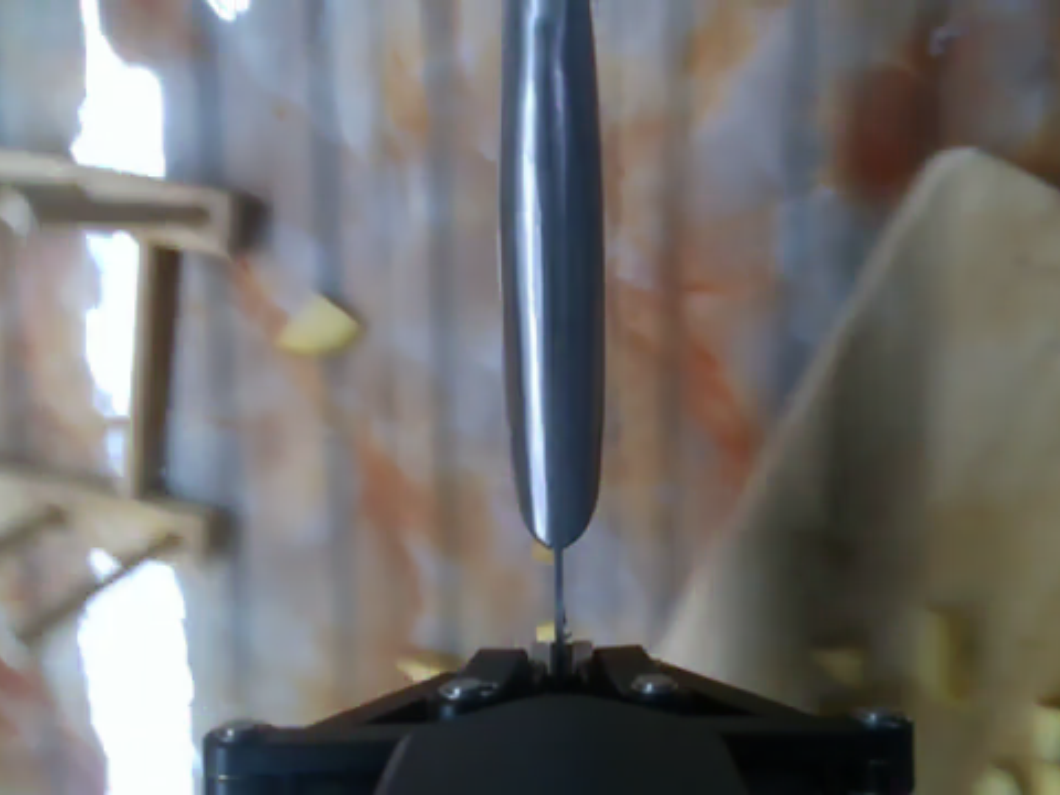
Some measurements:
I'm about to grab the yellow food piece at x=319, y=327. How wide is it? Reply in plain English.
It's about 0.022 metres across.

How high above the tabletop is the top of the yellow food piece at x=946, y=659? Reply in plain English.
Its top is 0.016 metres up.

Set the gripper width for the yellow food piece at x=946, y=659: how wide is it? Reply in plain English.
0.019 metres, roughly.

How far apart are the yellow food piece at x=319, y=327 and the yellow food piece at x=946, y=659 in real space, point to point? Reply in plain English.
Close to 0.241 metres.

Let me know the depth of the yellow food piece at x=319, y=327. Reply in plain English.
The camera is 0.349 metres from the yellow food piece at x=319, y=327.

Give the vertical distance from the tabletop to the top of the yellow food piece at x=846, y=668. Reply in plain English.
Its top is 0.016 metres up.

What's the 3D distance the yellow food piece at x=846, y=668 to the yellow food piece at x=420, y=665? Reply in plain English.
Around 0.150 metres.

